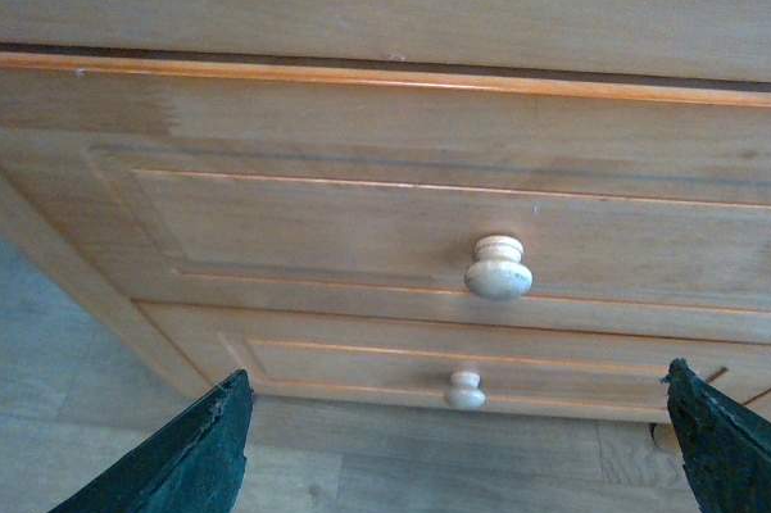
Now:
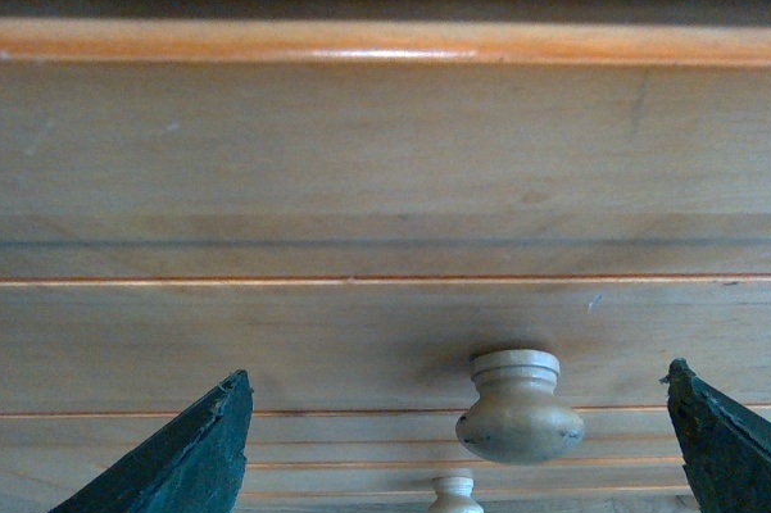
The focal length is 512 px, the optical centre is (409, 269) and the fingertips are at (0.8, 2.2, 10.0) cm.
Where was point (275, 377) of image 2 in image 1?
[367, 251]
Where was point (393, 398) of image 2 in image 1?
[429, 275]
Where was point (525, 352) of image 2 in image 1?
[503, 237]
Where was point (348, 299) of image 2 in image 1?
[415, 196]
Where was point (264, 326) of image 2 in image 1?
[369, 211]
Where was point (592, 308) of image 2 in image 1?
[536, 210]
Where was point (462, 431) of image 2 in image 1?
[465, 279]
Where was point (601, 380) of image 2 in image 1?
[552, 268]
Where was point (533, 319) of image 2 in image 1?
[506, 216]
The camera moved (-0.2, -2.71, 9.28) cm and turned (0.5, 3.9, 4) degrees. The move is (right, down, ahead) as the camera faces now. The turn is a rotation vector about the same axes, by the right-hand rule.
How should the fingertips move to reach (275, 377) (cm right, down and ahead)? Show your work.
Same point in image 1: (367, 251)
Lens distortion: small
Corrected for the turn = (367, 251) rotated by (-0.5, -3.9, -4) degrees = (331, 260)
Parallax in y = 260 - 377 = -117 px
Pixels from centre = 260 - 269 = -9 px
Depth = (focal length * move down - pixels from centre * move ahead) / parallax = (512 * (-2.71) - (-9) * 9.28) / (-117) = (-1387.52 - (-83.52)) / (-117) = -1304 / (-117) = 11.1 cm
Right of the camera = (x - centre x) * depth / focal length = (275 - 409) * 11.1 / 512 = -2.9 cm
Down from the camera = (y - centre y) * depth / focal length = (377 - 269) * 11.1 / 512 = 2.3 cm
From the fingertips = (right, down, depth) - fingertips = (-2.9, 2.3, 11.1) - (0.8, 2.2, 10.0) = (-3.7, 0.1, 1.1) cm
Would closing now pinch that exact spot? maybe
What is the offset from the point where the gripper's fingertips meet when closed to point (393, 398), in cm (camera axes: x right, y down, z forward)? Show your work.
Same point in image 1: (429, 275)
Lens distortion: small
Corrected for the turn = (429, 275) rotated by (-0.5, -3.9, -4) degrees = (395, 279)
Parallax in y = 279 - 398 = -119 px
Pixels from centre = 279 - 269 = 10 px
Depth = (focal length * move down - pixels from centre * move ahead) / parallax = (512 * (-2.71) - 10 * 9.28) / (-119) = (-1387.52 - 92.8) / (-119) = -1480.32 / (-119) = 12.4 cm
Right of the camera = (x - centre x) * depth / focal length = (393 - 409) * 12.4 / 512 = -0.4 cm
Down from the camera = (y - centre y) * depth / focal length = (398 - 269) * 12.4 / 512 = 3.1 cm
From the fingertips = (right, down, depth) - fingertips = (-0.4, 3.1, 12.4) - (0.8, 2.2, 10.0) = (-1.2, 0.9, 2.4) cm
Would closing now pinch that exact spot? no
